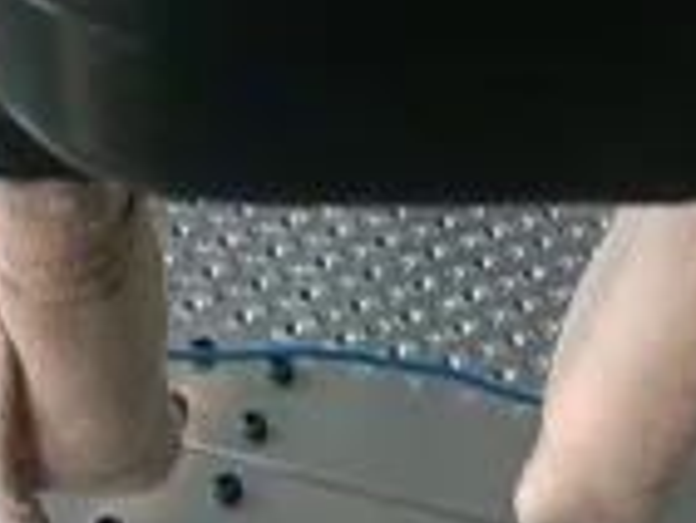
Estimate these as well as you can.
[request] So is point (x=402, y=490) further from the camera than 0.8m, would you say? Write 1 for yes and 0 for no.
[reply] 0
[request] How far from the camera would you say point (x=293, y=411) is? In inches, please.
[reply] approx. 20.7in
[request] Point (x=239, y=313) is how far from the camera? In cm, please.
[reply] approx. 56.5cm
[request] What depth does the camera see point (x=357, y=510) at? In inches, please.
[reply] approx. 19.4in
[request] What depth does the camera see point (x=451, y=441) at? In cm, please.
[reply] approx. 52.0cm
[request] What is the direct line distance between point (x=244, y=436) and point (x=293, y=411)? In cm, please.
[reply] approx. 2.1cm
